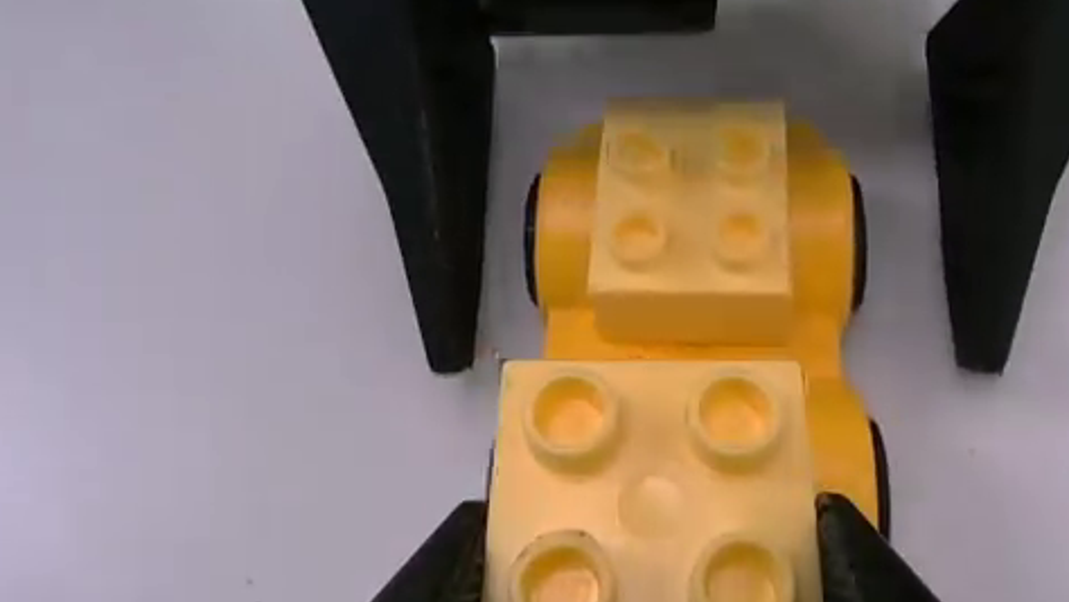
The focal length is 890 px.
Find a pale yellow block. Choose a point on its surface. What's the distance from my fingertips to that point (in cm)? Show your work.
Where the fingertips would meet: pixel (652, 549), depth ≈ 9.5 cm
Pale yellow block: pixel (691, 264), depth ≈ 13.8 cm
Ahead = object depth - fingertip depth = 13.8 - 9.5 = 4.3 cm
Right of the fingertips ≈ 0.6 cm
Down from the fingertips ≈ -2.9 cm
Total distance = √(ahead² + right² + down²) = √(4.3² + 0.6² + (-2.9)²) = 5.2 cm
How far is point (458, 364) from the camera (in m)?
0.16
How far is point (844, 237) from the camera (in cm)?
15.1
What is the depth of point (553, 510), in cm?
9.1
